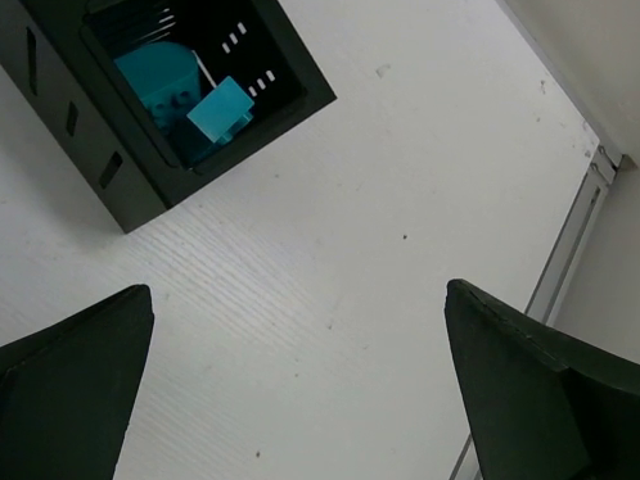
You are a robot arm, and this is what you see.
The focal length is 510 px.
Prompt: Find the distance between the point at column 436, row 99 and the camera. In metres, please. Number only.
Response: 0.474

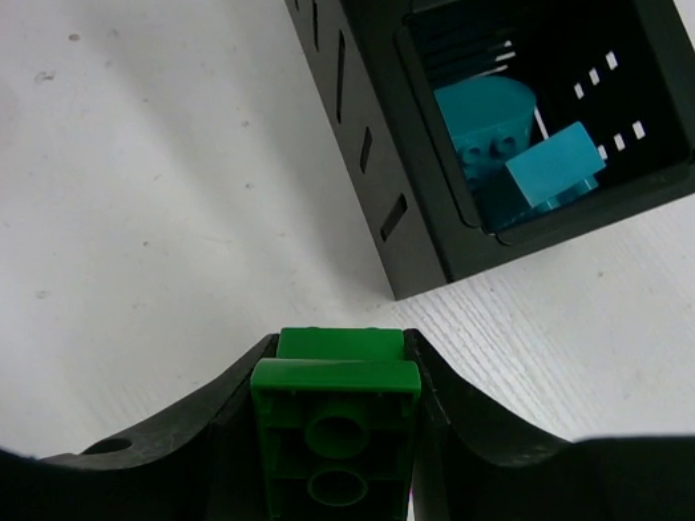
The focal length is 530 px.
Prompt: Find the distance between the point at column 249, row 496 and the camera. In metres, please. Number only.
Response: 0.096

